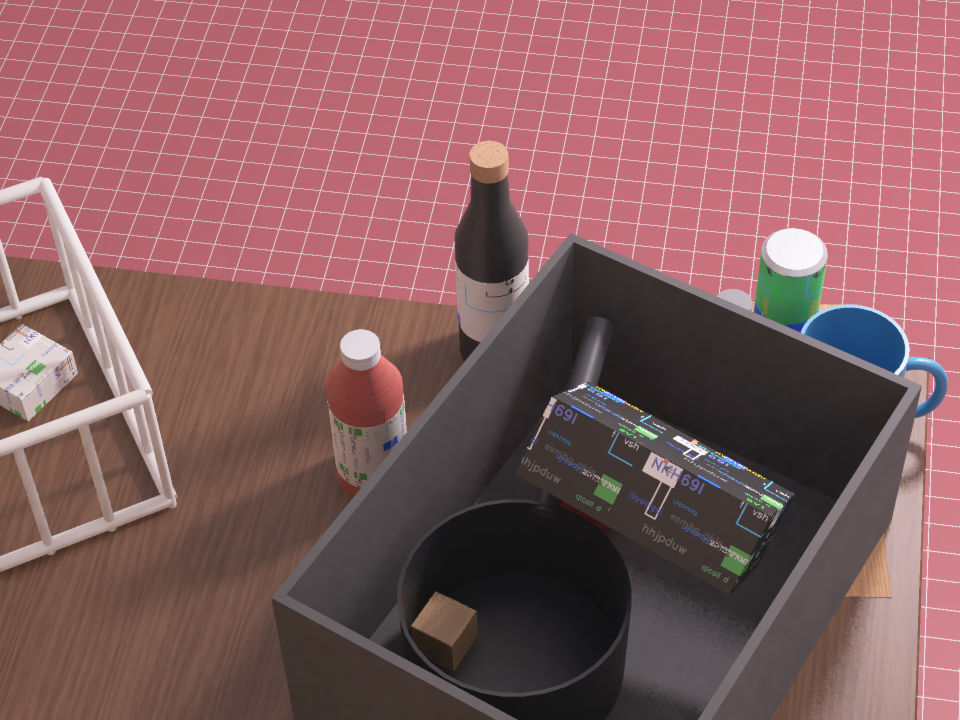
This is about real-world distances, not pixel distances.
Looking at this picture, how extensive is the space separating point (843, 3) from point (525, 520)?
1.662 meters

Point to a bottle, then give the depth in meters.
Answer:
(488,248), 1.613 meters

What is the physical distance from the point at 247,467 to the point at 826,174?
1317 mm

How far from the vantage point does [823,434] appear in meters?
1.581

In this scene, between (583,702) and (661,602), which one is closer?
(583,702)

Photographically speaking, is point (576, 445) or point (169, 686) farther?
point (169, 686)

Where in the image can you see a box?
(654, 485)

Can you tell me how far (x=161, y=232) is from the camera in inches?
106.93

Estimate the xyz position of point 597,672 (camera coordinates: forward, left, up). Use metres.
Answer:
(1.431, -0.083, -0.221)

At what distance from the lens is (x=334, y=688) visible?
4.687ft

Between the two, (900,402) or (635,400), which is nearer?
(900,402)

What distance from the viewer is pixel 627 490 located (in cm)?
142.4

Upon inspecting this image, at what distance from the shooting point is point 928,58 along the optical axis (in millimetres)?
2901

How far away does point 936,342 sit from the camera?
2.560m

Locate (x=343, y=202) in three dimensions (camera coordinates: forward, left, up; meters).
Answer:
(2.744, 0.185, 0.213)

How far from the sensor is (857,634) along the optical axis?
155.2cm

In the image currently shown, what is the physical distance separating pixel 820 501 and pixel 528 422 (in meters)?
0.245

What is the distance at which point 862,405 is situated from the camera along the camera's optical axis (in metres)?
1.530

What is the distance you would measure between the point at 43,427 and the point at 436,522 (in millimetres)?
309
